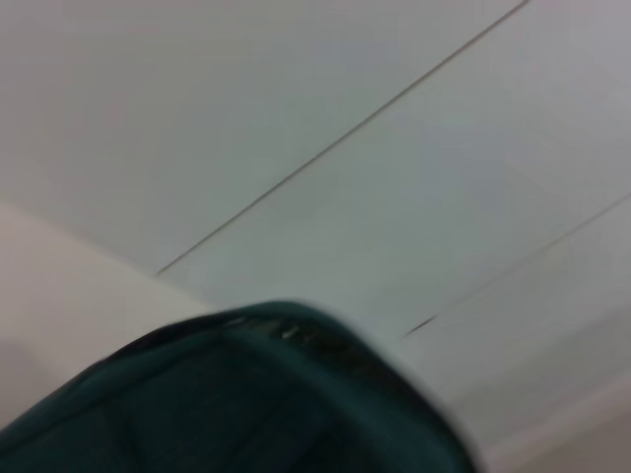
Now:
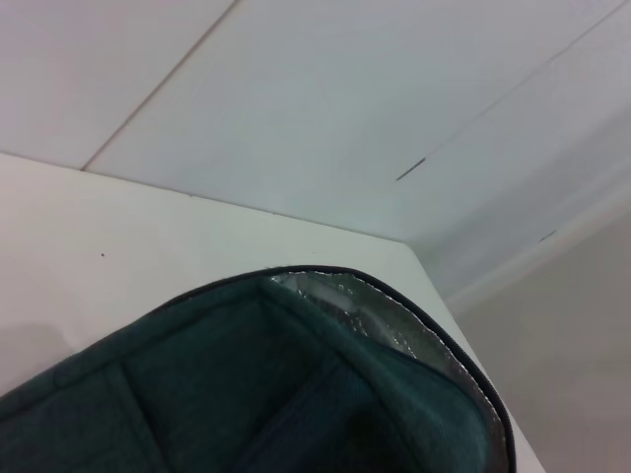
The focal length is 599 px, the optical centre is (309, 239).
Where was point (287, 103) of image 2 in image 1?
[306, 264]
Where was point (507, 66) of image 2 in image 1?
[480, 263]
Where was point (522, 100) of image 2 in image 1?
[491, 296]
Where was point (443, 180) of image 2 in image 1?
[421, 362]
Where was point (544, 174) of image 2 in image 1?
[509, 374]
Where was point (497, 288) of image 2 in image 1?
out of view
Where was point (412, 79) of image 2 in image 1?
[405, 261]
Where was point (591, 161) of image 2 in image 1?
[550, 367]
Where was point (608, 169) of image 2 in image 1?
[566, 380]
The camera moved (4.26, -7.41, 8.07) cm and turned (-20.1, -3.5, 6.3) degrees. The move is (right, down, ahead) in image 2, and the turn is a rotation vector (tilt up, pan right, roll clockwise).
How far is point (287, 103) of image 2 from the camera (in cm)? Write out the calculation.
In image 1: (306, 264)
Lens distortion: small
With the camera's turn undone = (306, 264) rotated by (20.1, 3.5, -6.3) degrees = (335, 46)
Disparity in y = 46 - 103 = -57 px
Pixels from centre = 46 - 239 = -193 px
Depth = (focal length * move down - pixels from centre * move ahead) / disparity = (599 * (-7.41) - (-193) * 8.07) / (-57) = (-4438.59 - (-1557.51)) / (-57) = -2881.08 / (-57) = 50.5 cm
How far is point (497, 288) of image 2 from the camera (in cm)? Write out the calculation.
In image 1: out of view, so can't triangulate
Depth by eye: about 149.1 cm
